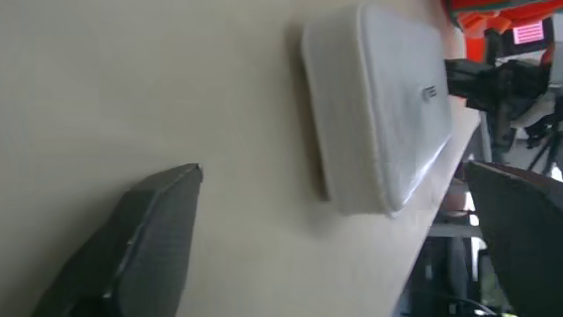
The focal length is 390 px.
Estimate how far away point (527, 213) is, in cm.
7.5
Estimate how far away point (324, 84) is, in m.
0.143
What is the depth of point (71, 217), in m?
0.079
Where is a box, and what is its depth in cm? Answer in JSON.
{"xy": [378, 106], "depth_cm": 14.0}
